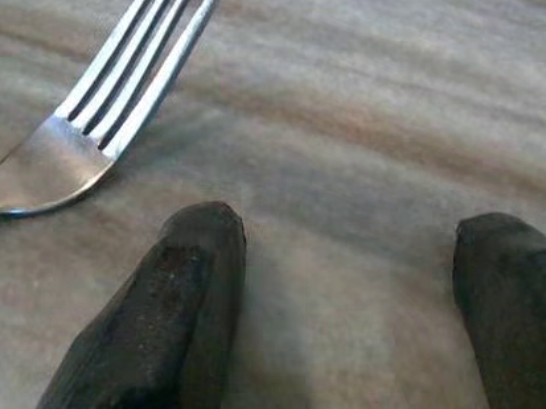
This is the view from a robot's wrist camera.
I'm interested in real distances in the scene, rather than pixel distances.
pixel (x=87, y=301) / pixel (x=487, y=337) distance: 6.9 cm.
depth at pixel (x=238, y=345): 9.1 cm.
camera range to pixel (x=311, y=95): 12.3 cm.
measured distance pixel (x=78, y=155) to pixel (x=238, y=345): 5.3 cm.
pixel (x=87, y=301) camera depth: 9.5 cm.
